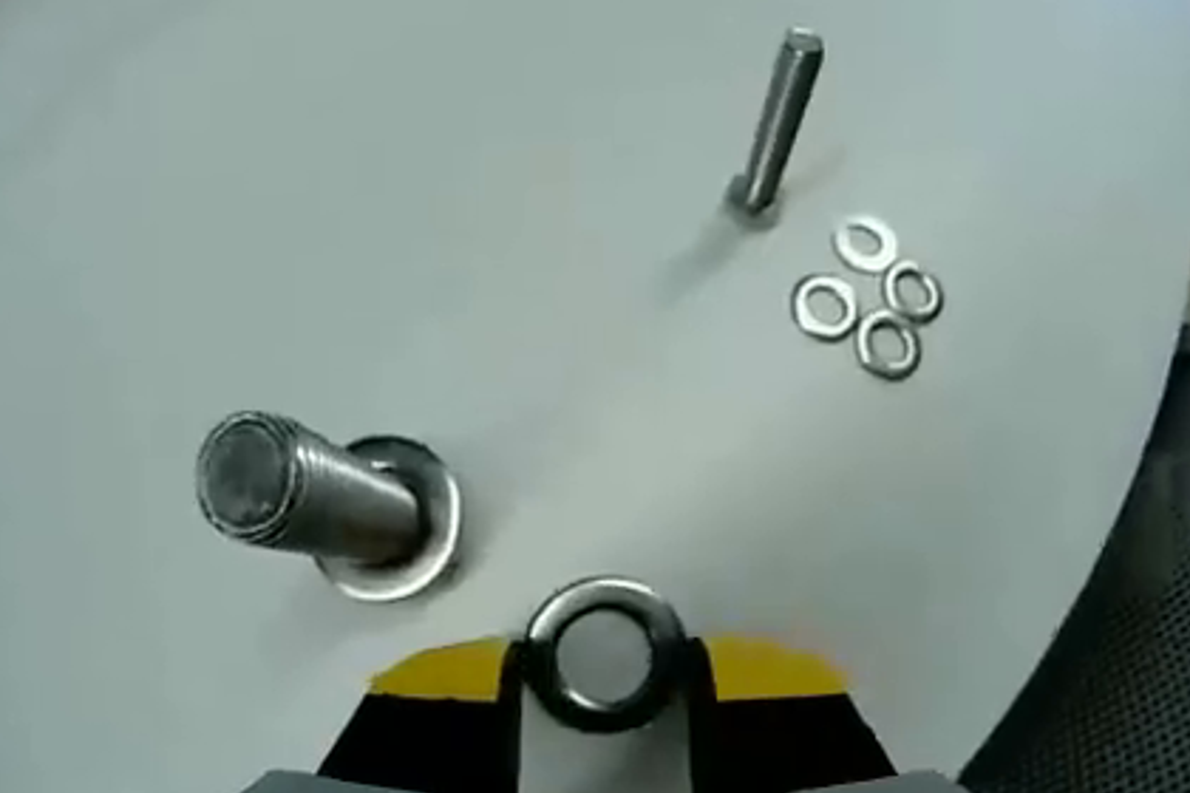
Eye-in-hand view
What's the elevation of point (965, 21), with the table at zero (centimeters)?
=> Point (965, 21) is 0.0 cm above the table.
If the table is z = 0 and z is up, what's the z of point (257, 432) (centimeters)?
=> Relative to the table, the height of point (257, 432) is 6.7 cm.
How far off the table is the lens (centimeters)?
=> The lens's height over the table is 13.8 cm.
